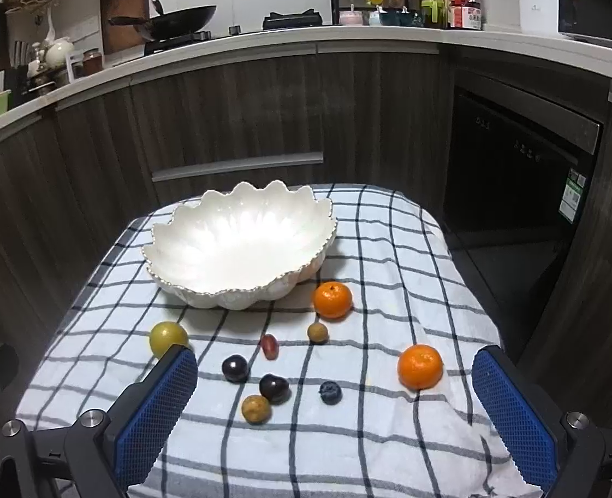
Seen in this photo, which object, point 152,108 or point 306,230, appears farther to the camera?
point 152,108

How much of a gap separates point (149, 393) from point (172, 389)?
12mm

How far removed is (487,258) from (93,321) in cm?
87.1

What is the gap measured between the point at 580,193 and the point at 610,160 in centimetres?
8.7

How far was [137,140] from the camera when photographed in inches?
38.25

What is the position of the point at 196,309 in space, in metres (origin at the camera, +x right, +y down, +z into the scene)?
(-0.148, 0.080, 0.432)

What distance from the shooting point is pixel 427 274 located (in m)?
0.431

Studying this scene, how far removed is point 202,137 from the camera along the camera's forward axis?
0.979 meters

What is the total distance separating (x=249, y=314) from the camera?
41.7 centimetres

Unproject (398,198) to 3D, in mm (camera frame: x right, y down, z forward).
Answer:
(173, -96, 611)

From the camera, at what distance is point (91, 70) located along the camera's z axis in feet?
3.901

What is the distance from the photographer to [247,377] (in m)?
0.335

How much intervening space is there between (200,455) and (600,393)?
559 mm

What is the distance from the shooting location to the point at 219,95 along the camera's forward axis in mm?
902

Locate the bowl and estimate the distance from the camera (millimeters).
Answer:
[243,252], 521 millimeters

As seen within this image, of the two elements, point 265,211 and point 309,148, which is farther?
point 309,148

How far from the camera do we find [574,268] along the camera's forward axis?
1.404 feet
